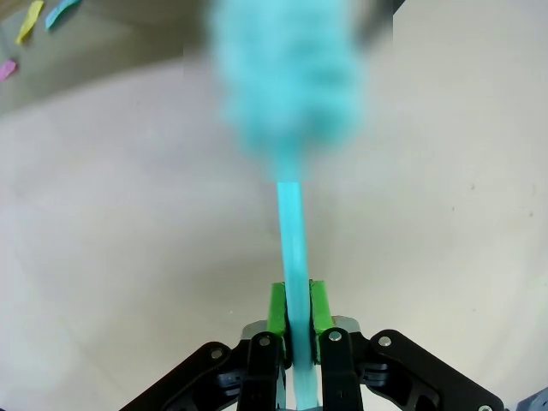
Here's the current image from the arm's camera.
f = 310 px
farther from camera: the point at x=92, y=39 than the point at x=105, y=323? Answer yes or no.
no
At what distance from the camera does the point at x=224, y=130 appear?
21.7 centimeters
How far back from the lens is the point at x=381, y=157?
22.0 centimeters
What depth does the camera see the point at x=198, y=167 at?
22.1 centimeters
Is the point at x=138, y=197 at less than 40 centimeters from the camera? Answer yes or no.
yes
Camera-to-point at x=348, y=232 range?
22.9 centimeters
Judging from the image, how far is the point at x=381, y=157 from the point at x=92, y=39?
26.0 centimeters
